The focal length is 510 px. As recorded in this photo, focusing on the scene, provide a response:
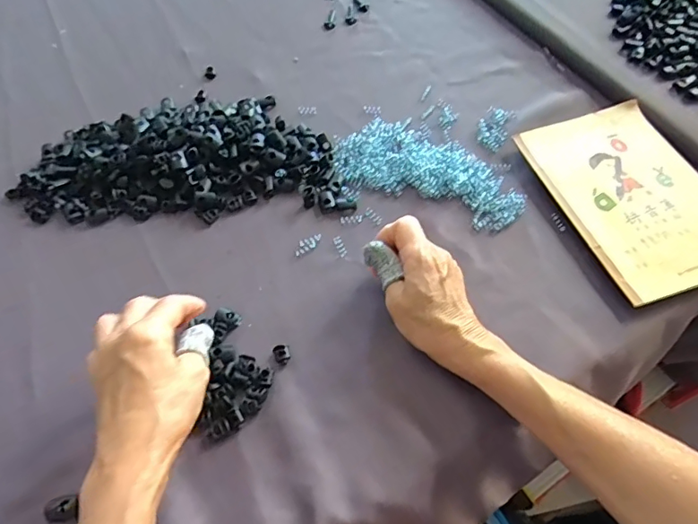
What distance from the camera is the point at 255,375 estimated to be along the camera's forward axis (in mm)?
394

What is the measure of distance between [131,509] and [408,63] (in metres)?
0.54

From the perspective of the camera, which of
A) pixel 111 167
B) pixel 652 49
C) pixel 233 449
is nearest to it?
pixel 233 449

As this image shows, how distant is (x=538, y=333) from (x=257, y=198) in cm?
28.7

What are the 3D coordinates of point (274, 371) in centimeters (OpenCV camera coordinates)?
(-5.8, 8.6, 39.8)

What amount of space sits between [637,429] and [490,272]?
173mm

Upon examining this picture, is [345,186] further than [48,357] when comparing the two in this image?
Yes

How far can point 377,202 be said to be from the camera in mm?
493

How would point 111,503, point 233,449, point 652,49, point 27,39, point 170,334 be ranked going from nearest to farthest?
point 111,503 → point 170,334 → point 233,449 → point 652,49 → point 27,39

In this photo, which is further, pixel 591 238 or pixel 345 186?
pixel 345 186

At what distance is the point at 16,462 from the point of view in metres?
0.38

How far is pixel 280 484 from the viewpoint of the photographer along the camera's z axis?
354 millimetres

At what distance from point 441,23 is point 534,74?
147 mm

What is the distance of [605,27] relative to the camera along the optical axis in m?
0.61

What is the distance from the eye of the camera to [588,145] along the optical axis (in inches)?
20.15

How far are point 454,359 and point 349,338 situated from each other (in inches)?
3.52

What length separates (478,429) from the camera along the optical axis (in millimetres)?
374

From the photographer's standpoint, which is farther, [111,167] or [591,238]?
[111,167]

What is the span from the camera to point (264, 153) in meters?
0.51

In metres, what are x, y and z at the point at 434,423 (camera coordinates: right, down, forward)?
(0.063, 0.120, 0.372)

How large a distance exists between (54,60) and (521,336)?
64.1 centimetres

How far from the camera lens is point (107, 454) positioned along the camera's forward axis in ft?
0.94

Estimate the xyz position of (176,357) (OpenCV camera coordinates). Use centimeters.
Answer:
(-11.1, 6.2, 33.1)
